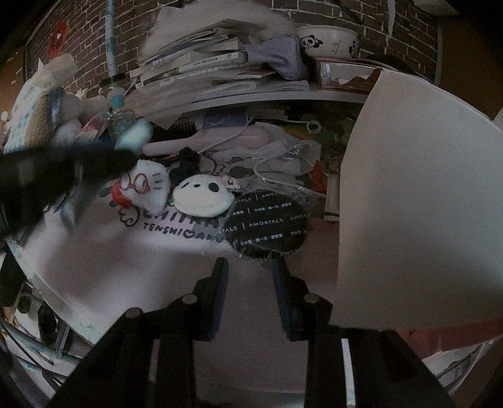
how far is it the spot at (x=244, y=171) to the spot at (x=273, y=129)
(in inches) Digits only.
3.9
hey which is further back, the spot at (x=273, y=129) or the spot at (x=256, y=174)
spot at (x=273, y=129)
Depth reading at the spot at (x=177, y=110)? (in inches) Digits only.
10.2
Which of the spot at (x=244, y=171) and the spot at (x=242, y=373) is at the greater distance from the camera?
spot at (x=244, y=171)
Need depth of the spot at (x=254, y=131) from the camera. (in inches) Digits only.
9.9
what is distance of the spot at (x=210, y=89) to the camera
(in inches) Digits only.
9.5
